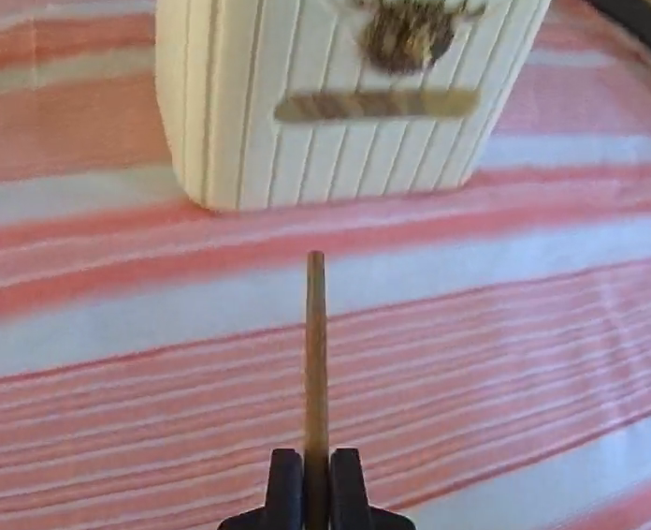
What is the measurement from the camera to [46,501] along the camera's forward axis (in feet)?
0.553

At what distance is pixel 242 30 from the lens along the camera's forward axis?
19.5 centimetres

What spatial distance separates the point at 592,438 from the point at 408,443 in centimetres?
8.7

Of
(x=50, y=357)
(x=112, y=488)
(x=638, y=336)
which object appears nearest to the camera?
(x=112, y=488)

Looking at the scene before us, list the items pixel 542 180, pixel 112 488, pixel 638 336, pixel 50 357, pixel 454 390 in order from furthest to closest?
pixel 542 180
pixel 638 336
pixel 454 390
pixel 50 357
pixel 112 488

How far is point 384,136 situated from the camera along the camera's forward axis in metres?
0.258

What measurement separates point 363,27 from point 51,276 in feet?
0.527

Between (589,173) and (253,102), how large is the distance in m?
0.235

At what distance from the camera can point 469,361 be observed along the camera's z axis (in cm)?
23.7

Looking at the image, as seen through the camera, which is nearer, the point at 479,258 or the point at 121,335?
the point at 121,335

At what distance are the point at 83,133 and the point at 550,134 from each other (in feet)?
0.950

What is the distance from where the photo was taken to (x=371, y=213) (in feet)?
0.922

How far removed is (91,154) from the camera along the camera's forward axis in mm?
274

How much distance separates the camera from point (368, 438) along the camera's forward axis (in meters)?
0.207

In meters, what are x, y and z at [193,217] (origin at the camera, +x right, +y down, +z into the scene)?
(-0.060, -0.022, 0.259)

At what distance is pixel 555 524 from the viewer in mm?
195

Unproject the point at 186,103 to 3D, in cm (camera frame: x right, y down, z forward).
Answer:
(-5.8, -6.9, 23.3)

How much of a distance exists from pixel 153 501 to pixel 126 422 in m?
0.031

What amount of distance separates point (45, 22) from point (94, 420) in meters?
0.301

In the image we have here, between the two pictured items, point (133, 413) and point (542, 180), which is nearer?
point (133, 413)

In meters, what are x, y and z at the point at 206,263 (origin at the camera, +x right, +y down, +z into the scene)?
(-0.051, -0.001, 0.244)

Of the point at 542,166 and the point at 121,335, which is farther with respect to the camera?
the point at 542,166

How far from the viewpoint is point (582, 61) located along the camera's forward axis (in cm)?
45.2
